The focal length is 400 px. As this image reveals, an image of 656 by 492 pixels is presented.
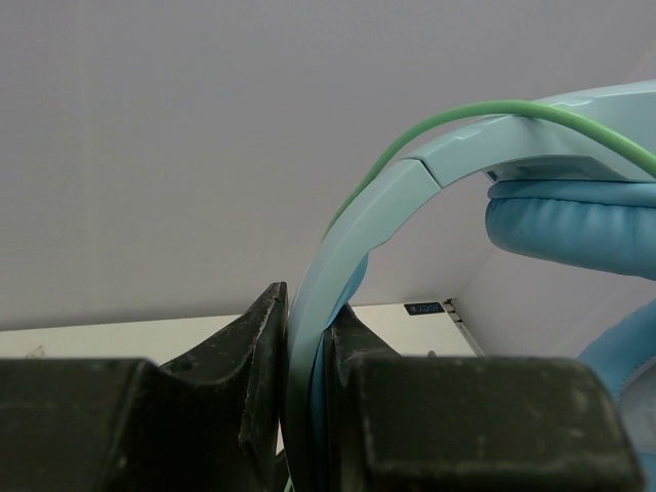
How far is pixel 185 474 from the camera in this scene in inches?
1.96

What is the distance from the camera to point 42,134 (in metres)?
0.45

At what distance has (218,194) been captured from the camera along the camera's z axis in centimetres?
58.8

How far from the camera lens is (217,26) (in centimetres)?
43.8

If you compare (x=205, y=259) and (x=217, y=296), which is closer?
(x=205, y=259)

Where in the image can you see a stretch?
(460, 112)

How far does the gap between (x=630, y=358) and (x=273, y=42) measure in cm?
45.6

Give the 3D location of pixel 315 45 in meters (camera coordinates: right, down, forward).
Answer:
(-0.006, -0.248, 0.486)

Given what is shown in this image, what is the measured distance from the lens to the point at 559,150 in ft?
0.32

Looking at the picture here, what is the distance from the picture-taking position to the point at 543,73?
625 mm

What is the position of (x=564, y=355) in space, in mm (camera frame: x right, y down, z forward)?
(482, 208, 787)

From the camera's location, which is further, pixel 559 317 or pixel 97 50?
pixel 559 317

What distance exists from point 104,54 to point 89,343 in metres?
0.44

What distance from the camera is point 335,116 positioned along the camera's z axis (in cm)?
56.0

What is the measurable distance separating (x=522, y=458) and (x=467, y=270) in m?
0.99

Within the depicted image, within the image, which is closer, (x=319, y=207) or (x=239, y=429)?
(x=239, y=429)

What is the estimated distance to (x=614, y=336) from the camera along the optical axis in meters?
0.18

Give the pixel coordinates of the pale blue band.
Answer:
(380, 204)

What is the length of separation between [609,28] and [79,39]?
0.73 metres
